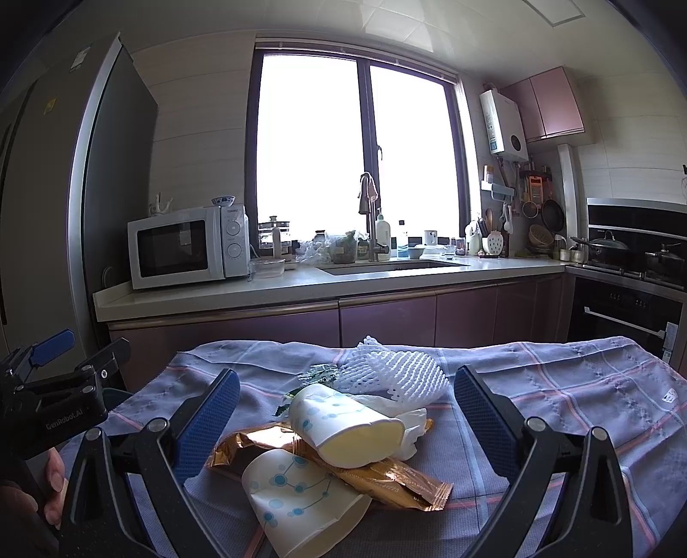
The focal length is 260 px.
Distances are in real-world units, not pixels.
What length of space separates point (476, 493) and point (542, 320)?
142.4 centimetres

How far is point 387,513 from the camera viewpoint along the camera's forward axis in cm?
15.5

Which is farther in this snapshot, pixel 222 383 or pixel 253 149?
pixel 253 149

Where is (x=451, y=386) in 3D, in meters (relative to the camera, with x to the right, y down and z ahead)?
(0.150, 0.126, 0.332)

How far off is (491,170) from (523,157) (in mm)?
401

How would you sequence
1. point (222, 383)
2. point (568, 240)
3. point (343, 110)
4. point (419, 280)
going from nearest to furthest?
1. point (222, 383)
2. point (419, 280)
3. point (343, 110)
4. point (568, 240)

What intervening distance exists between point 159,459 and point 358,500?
142mm

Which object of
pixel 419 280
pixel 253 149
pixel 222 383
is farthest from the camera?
pixel 253 149

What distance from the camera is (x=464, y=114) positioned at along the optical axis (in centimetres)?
144.2

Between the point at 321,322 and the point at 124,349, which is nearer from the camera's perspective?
the point at 124,349

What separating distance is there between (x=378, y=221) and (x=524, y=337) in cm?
97.3

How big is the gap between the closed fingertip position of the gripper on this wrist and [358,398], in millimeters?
155

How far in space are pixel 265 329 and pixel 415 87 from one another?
188.2cm

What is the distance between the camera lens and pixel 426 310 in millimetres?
845

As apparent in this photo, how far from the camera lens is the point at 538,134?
1319 mm

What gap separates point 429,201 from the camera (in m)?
1.593

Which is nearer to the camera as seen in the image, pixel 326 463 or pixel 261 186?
pixel 326 463

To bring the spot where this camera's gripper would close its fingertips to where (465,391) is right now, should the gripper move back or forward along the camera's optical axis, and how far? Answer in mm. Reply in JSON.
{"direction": "back", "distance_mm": 33}

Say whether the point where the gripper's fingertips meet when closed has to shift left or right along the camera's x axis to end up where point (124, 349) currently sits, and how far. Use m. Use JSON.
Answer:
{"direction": "left", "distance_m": 0.145}

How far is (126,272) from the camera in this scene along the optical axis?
73.2cm

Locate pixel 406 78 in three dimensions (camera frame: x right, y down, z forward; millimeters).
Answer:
(438, -1548, 1360)

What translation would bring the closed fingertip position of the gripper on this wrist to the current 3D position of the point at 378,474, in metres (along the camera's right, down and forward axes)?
(0.023, 0.094, 0.031)

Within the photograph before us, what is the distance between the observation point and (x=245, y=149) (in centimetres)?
110.3

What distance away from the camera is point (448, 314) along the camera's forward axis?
0.882m

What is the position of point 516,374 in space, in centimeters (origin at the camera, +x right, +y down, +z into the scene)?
(26.2, 12.0, 32.9)

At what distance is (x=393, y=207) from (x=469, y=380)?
155.6 cm

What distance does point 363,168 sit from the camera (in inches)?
55.05
